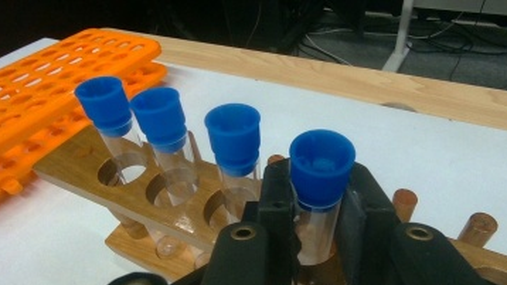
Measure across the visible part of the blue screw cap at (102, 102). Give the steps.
Real size ≈ 2.2 cm
Edges: (95, 79), (114, 137)
Apparent size = √((114 − 95)² + (137 − 79)²) = 61 px
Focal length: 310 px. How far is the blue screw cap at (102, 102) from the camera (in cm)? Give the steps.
Depth = focal length × real size / apparent size = 310 × 2.2 / 61 = 11.2 cm
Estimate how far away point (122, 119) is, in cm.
11.7
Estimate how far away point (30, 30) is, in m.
1.019
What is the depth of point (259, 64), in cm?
40.9
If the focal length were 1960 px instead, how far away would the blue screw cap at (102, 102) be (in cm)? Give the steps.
Depth = focal length × real size / apparent size = 1960 × 2.2 / 61 = 70.7 cm
